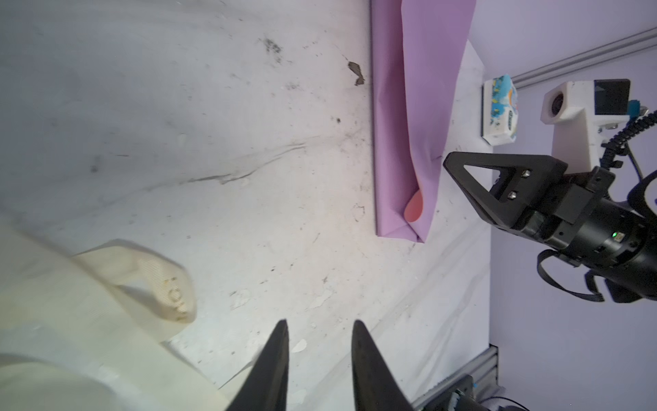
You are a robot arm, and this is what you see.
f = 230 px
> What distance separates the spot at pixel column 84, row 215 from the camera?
Approximately 13.9 cm.
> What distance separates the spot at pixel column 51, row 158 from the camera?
Approximately 13.1 cm.
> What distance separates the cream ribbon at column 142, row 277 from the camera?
Approximately 15.4 cm.
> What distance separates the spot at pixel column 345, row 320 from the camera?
Approximately 27.8 cm.
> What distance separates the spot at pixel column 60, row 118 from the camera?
Approximately 13.4 cm.
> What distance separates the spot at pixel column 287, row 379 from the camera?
Approximately 8.7 cm.
